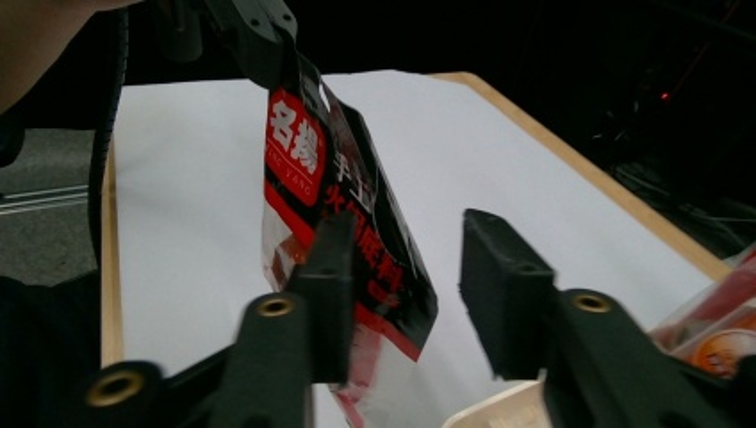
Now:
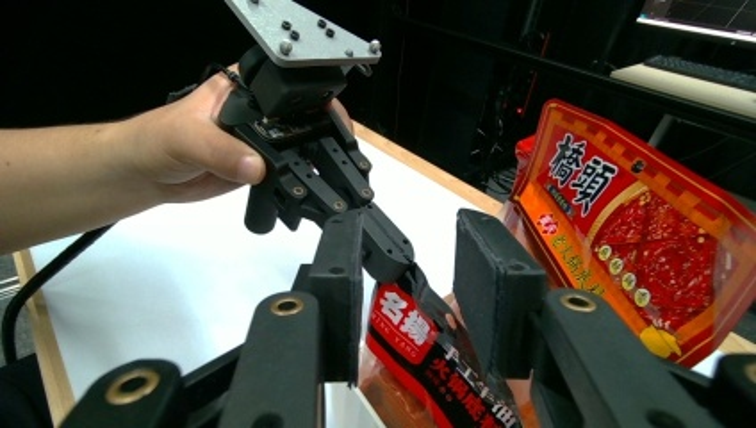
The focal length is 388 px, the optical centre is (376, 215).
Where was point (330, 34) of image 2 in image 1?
out of view
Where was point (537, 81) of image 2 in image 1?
[701, 61]
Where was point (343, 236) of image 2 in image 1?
on the gripper
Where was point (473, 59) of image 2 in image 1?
[627, 24]
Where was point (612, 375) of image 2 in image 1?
on the gripper
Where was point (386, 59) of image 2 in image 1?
[518, 12]
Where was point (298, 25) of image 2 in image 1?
out of view
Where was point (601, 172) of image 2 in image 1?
out of view
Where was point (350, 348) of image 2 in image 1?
on the gripper
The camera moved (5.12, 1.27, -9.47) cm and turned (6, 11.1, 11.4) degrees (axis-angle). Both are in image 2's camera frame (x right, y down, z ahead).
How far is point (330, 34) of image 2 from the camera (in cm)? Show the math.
Same point in image 1: out of view, so can't triangulate
Depth by eye ≈ 18.9 cm
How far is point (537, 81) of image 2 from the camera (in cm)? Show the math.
Same point in image 1: (701, 61)
Lens distortion: small
Without the rotation = (701, 61) rotated by (-6, -11.1, -11.4) degrees = (555, 77)
Shift in x = 555 - 537 = 18 px
Pixels from centre = 555 - 376 = 179 px
Depth = (focal length × move right - pixels from centre × move ahead) / shift = (388 × 5.12 - 179 × (-9.47)) / 18 = (1986.56 - (-1695.13)) / 18 = 3681.69 / 18 = 204.5 cm
